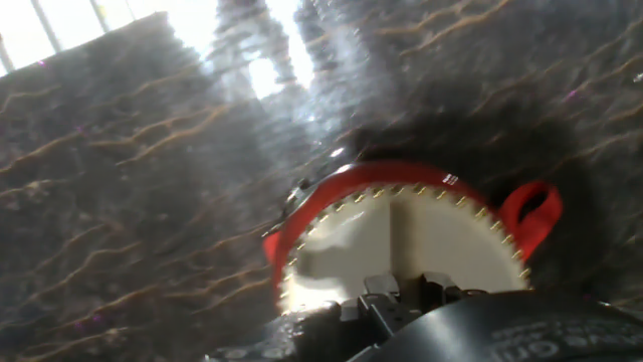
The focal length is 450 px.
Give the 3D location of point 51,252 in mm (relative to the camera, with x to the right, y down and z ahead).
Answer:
(-244, 61, 403)

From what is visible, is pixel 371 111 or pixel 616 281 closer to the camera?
pixel 371 111

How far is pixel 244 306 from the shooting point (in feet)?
1.357

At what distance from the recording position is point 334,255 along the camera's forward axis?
0.949 ft

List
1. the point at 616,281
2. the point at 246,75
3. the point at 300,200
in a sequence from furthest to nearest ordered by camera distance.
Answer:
the point at 616,281 → the point at 246,75 → the point at 300,200

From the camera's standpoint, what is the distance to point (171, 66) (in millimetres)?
377

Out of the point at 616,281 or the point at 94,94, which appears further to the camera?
the point at 616,281

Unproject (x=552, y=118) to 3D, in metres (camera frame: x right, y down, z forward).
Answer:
(0.190, -0.056, 0.387)

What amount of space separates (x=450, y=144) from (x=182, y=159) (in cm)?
23.0

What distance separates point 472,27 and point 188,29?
0.761 ft

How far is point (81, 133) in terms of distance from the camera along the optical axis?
38.5 cm

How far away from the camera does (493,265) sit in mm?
292

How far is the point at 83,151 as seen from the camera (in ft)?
1.273

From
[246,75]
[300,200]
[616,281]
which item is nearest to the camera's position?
[300,200]

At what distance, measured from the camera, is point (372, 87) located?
381 millimetres

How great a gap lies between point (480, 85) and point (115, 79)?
304 mm

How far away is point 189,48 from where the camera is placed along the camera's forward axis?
0.374 m

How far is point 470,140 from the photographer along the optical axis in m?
0.390

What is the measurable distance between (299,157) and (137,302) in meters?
0.197

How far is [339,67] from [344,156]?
0.074 m

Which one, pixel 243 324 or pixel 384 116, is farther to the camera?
pixel 243 324

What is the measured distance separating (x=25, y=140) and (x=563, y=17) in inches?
18.05

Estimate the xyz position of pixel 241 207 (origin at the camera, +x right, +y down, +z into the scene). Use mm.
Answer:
(-76, 21, 398)
